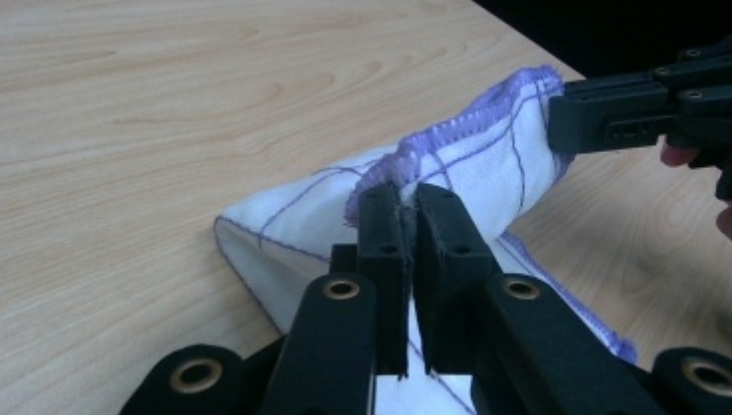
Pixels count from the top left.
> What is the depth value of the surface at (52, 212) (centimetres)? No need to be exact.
17 cm
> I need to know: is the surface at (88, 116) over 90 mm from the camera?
yes
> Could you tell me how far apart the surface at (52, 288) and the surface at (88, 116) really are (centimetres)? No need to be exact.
10 cm
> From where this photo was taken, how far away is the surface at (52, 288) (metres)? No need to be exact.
0.15 m
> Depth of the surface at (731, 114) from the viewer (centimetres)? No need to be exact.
15 cm
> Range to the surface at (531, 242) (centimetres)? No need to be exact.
24 cm
